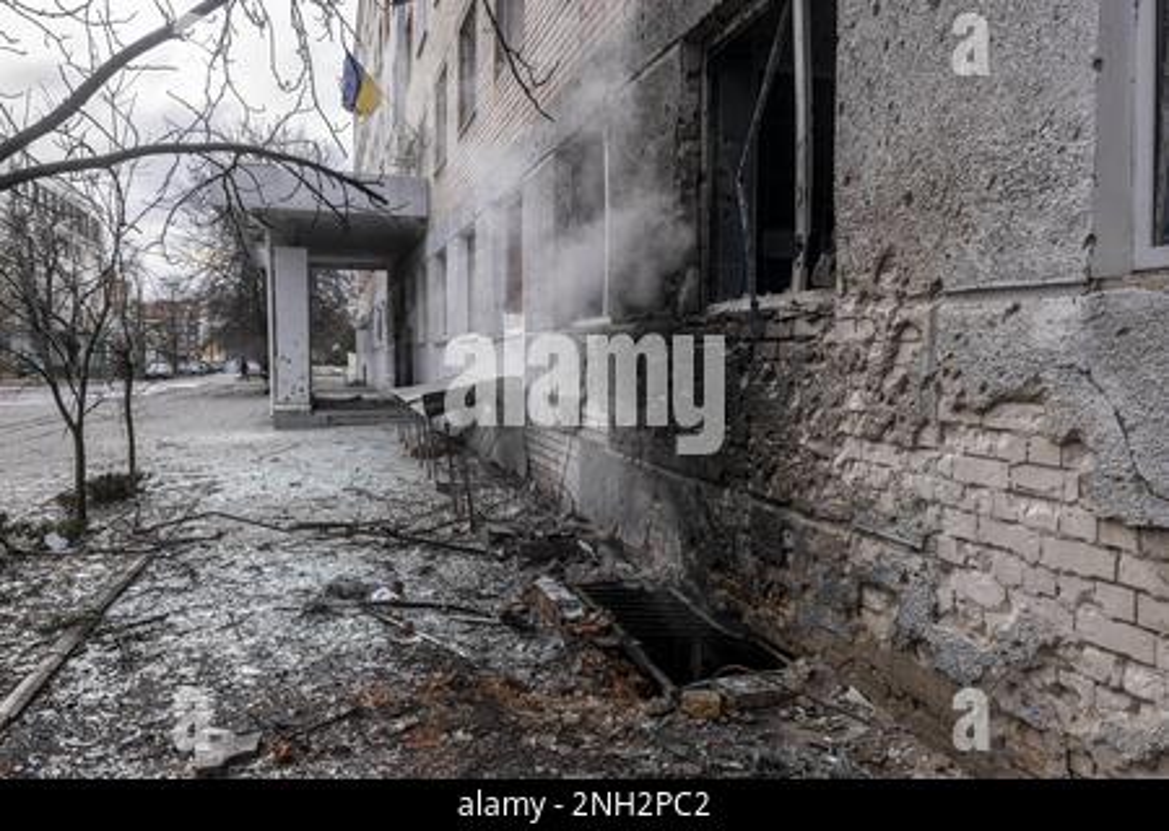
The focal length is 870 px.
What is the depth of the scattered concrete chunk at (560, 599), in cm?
428.9
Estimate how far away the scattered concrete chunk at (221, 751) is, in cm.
289.1
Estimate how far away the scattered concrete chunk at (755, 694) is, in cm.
322.3
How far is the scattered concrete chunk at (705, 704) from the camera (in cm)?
313.1
